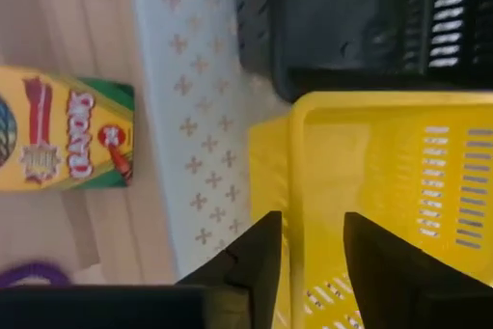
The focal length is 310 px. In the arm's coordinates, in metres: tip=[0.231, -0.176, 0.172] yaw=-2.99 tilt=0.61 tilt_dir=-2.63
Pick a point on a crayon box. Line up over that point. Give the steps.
Crayon box: pixel (55, 130)
Spot straight below the gripper: (258, 196)
Error right in the image ≈ -0.081 m
Error up in the image ≈ 0.030 m
Image right, in the arm's axes = (cos(yaw), sin(yaw)) = (cos(-2.99), sin(-2.99)) = (-0.989, -0.151)
Image up, in the arm's axes = (-sin(yaw), cos(yaw)) = (0.151, -0.989)
Move = error right × image right + error up × image up = -0.081 × (-0.989, -0.151) + 0.030 × (0.151, -0.989) = (0.085, -0.017) m
Goal = tip + move = (0.231, -0.176) + (0.085, -0.017) = (0.316, -0.193) m
Length of the move = √(0.085² + (-0.017)²) = 0.087 m
Lined up before the move (within 0.02 m)? 0.087 ≥ 0.02, so no
